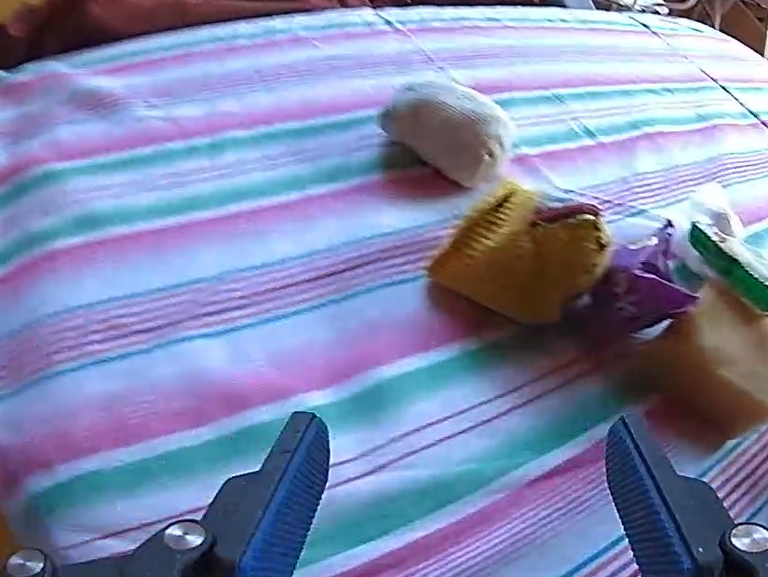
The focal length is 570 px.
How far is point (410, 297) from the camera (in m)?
0.267
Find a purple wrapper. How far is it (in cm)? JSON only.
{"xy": [635, 296], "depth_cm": 25.5}
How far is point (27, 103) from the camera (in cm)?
29.0
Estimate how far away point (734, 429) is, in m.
0.238
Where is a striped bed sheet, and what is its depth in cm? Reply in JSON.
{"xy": [171, 215], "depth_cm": 26.2}
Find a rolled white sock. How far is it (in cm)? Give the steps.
Location: (448, 131)
Edges: (396, 92), (507, 163)
Size in pixels = √((507 − 396)² + (163 − 92)²) = 132 px
Actual size ≈ 7.8 cm
Distance from the camera = focal length × actual size ÷ size in pixels = 570 × 7.8 ÷ 132 = 33.7 cm
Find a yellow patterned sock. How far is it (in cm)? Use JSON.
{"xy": [517, 262], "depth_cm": 25.6}
